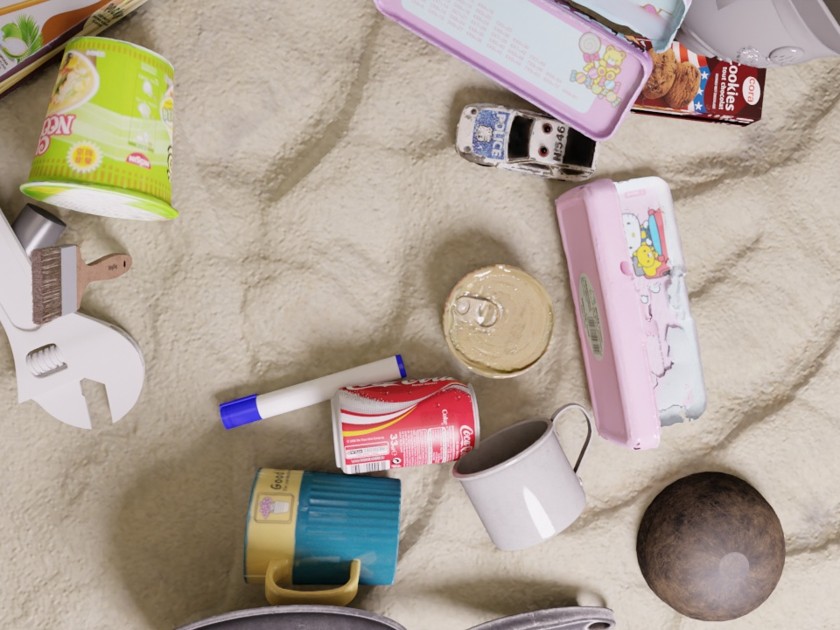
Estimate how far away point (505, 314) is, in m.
0.597
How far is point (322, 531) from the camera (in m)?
0.539
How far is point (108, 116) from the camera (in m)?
0.512
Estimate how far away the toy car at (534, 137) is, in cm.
61.5
